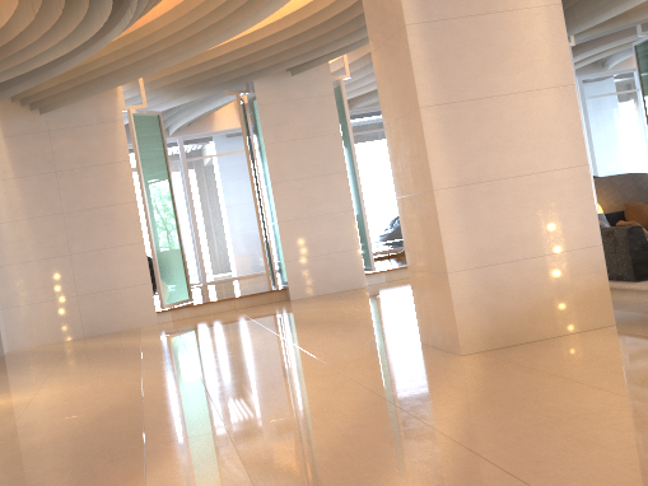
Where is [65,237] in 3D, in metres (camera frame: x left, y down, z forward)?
(3.99, -0.09, 17.58)

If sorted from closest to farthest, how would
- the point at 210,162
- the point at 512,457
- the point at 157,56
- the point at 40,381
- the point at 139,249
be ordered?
the point at 512,457 → the point at 40,381 → the point at 157,56 → the point at 139,249 → the point at 210,162

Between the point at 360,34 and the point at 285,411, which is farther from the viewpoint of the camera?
the point at 360,34

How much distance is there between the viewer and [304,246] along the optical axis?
17903 mm

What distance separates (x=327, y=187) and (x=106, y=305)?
3.92m

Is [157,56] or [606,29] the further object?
[606,29]

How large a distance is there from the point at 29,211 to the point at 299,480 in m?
13.1

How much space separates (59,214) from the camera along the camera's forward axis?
1757cm

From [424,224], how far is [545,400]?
2877 millimetres

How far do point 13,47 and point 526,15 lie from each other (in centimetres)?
689

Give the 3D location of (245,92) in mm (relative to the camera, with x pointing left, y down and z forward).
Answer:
(1272, -2436, 18232)

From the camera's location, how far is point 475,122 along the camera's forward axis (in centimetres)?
843

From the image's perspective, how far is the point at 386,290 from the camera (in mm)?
16491

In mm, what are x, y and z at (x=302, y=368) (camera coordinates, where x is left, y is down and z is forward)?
(176, 1029, 9301)

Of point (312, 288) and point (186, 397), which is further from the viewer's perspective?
point (312, 288)

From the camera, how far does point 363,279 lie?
1804 centimetres

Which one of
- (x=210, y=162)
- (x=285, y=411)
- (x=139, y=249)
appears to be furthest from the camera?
(x=210, y=162)

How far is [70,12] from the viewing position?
11883 mm

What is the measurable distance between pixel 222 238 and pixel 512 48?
56.9 ft

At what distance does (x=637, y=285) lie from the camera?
1105 centimetres

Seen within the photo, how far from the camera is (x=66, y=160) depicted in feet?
57.8

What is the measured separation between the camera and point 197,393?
886cm

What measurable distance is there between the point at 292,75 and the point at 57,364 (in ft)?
21.2
